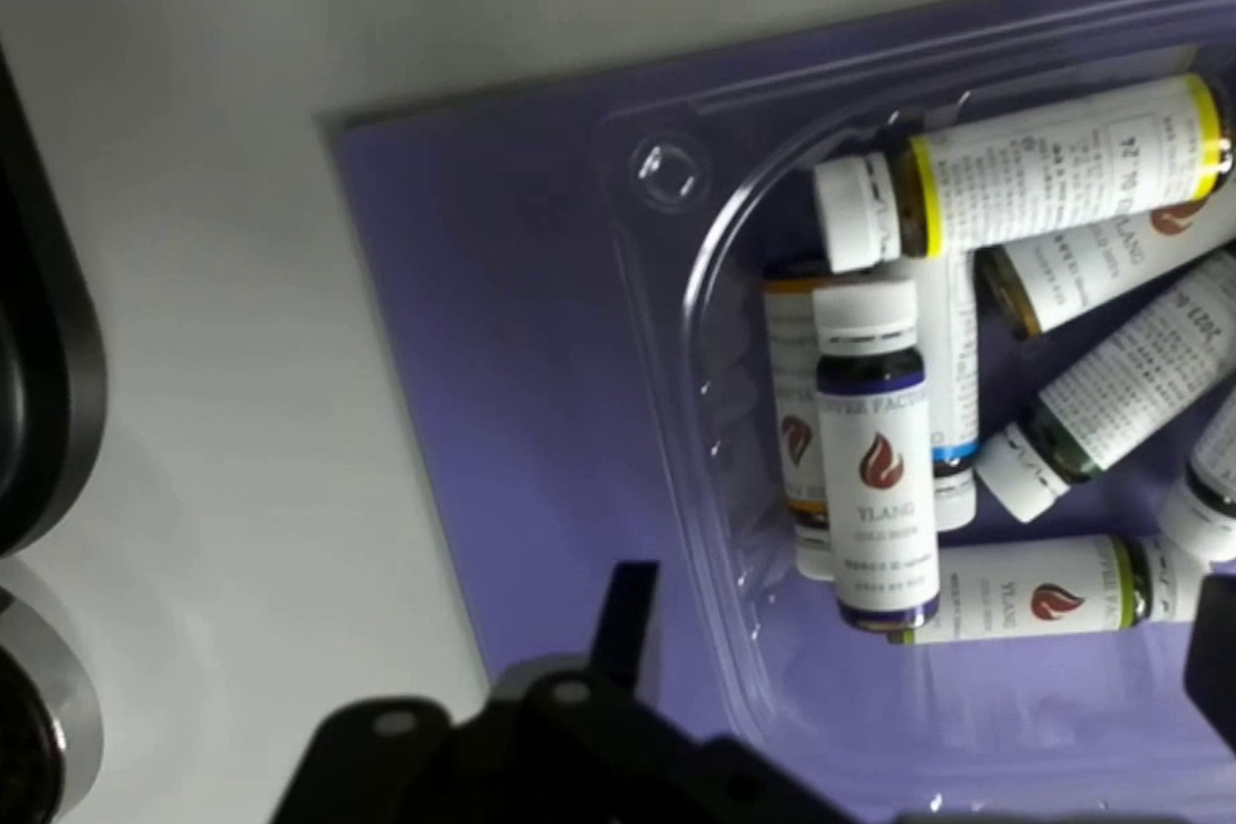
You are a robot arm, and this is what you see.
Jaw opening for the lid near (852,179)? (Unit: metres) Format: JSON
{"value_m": 0.015}
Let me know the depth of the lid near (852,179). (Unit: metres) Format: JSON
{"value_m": 0.191}
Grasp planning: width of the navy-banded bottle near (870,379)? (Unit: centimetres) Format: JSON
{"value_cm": 2.3}
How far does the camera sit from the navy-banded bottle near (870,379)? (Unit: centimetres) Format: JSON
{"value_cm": 20.6}
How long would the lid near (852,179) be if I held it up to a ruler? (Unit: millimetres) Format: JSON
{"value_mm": 21}
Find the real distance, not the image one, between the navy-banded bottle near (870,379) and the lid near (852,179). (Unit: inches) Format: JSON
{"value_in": 1.6}
